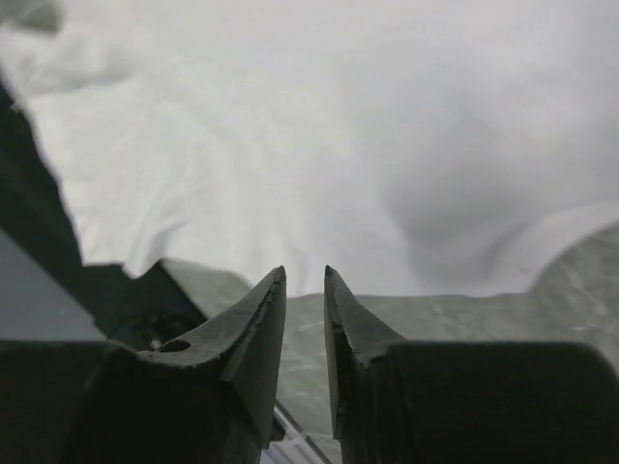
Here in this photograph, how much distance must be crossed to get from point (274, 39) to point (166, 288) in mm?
228

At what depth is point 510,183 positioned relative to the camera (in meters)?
0.21

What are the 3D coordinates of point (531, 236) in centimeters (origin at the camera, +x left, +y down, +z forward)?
(-12.9, 0.4, 22.7)

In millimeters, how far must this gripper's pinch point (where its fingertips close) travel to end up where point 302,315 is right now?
170

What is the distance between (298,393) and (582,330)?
0.26m

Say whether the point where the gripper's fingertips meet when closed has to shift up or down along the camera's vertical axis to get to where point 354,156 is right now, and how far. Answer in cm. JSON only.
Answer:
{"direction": "up", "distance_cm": 6.2}

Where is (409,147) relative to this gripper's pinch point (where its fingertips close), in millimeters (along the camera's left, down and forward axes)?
(-57, -65, 63)

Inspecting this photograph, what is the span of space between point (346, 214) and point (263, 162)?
0.06 metres

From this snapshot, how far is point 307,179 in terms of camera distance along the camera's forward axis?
0.24 meters

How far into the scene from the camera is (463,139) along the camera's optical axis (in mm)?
203

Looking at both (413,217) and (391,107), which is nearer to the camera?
(391,107)

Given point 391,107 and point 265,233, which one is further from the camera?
point 265,233

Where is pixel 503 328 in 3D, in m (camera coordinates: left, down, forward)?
(-0.135, 0.071, 0.273)

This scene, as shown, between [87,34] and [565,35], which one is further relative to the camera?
[87,34]

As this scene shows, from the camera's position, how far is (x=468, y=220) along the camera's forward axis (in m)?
0.23

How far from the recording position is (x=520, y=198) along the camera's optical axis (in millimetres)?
215

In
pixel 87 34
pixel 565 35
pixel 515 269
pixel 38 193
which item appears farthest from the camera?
pixel 38 193

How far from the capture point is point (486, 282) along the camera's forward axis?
0.25 metres

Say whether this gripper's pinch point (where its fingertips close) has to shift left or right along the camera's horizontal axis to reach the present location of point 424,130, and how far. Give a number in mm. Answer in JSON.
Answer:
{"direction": "right", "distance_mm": 63}

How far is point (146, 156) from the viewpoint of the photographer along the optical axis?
0.25m

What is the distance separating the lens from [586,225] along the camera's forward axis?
21.6 centimetres

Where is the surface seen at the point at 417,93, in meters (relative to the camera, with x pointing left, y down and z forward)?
(-0.051, -0.070, 0.194)

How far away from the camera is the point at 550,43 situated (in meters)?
0.17

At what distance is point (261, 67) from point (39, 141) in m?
0.18

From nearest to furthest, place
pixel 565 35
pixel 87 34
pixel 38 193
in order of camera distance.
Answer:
pixel 565 35 → pixel 87 34 → pixel 38 193

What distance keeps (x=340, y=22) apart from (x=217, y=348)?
16.8cm
